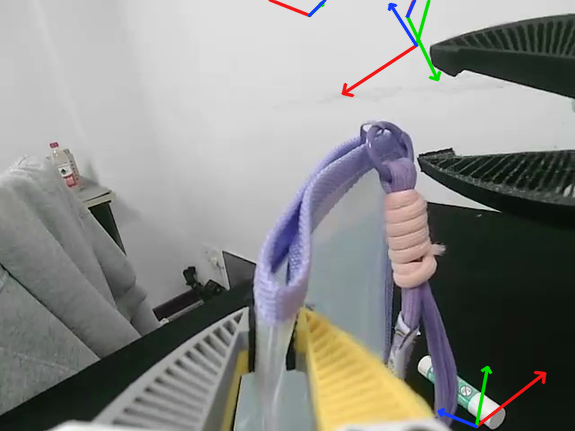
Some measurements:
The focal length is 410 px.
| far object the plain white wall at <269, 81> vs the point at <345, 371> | plain white wall at <269, 81> |
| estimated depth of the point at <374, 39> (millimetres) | 757 |
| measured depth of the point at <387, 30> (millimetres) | 726 |
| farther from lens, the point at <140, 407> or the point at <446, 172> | point at <446, 172> |
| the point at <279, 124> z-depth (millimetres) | 1060 |
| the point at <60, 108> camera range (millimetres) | 1720 |
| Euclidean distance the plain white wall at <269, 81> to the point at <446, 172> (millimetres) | 903 |
